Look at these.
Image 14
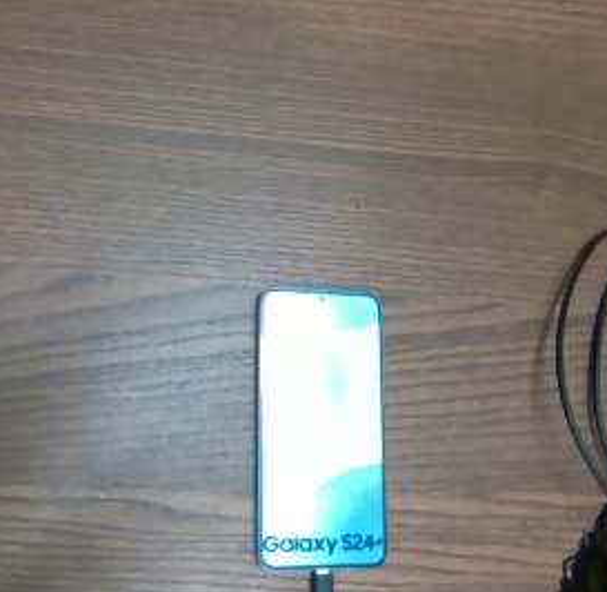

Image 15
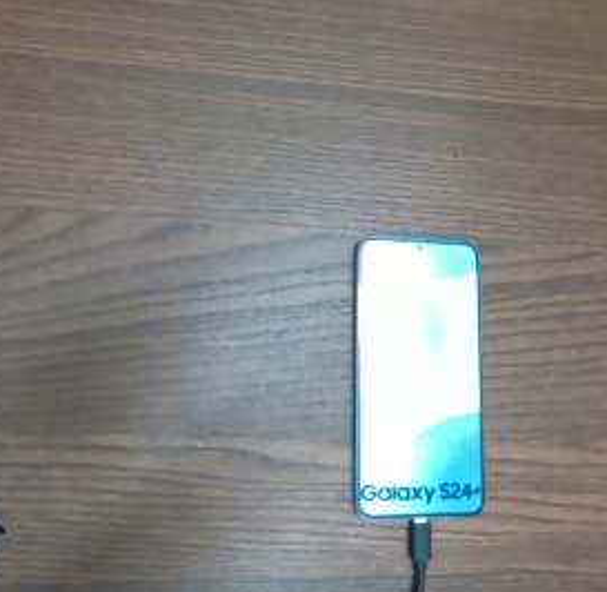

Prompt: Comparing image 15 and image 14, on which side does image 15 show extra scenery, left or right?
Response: left

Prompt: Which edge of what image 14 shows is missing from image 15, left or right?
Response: right

